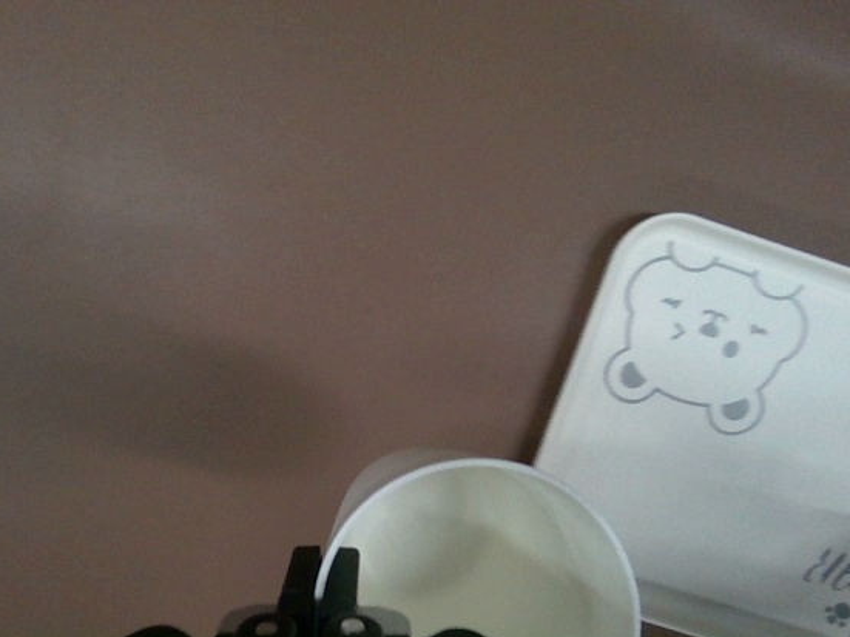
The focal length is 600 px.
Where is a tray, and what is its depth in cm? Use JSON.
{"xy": [701, 420], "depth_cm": 33.3}
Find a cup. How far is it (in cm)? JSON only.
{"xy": [485, 546], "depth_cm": 21.1}
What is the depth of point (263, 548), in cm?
35.1
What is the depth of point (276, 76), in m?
0.312
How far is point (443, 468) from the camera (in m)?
0.152
